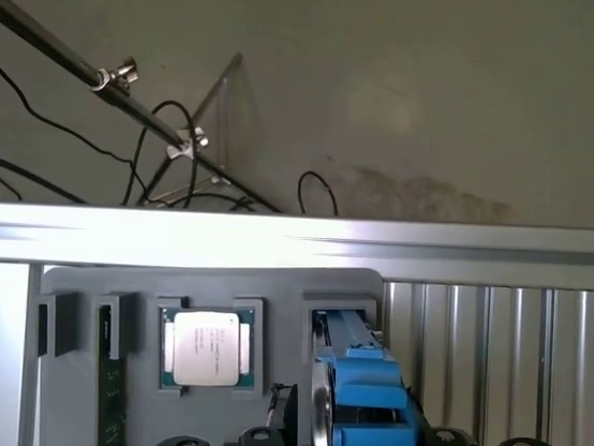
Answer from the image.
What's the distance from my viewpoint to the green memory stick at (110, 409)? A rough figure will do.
Maybe 0.23 m.
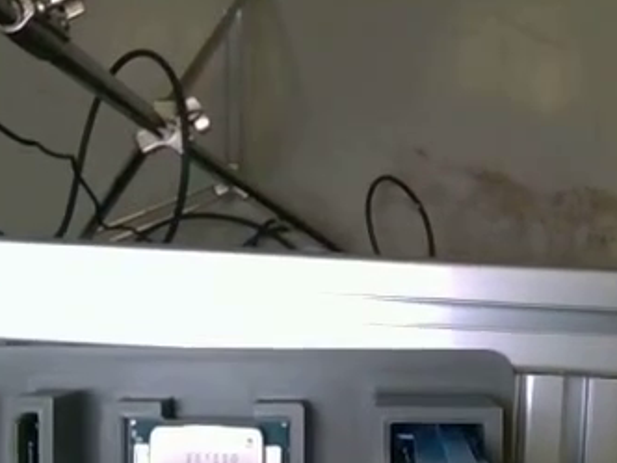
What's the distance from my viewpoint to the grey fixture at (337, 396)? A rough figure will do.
Maybe 0.25 m.
